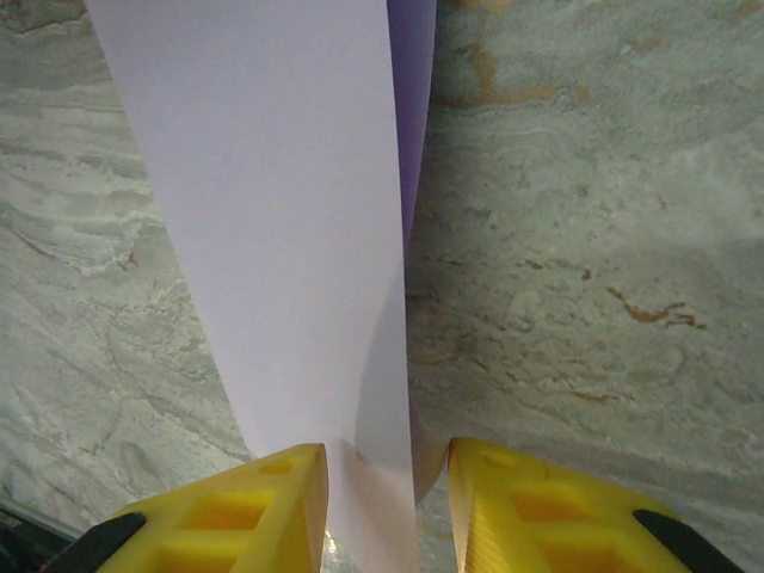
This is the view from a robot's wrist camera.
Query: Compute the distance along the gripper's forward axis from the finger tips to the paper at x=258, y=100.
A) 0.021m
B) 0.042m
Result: B
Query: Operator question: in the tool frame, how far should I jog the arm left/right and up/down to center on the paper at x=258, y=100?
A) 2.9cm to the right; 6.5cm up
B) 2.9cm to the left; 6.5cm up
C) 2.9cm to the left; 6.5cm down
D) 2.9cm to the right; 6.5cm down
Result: B
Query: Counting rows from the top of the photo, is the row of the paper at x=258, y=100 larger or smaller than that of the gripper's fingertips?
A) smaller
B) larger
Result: A
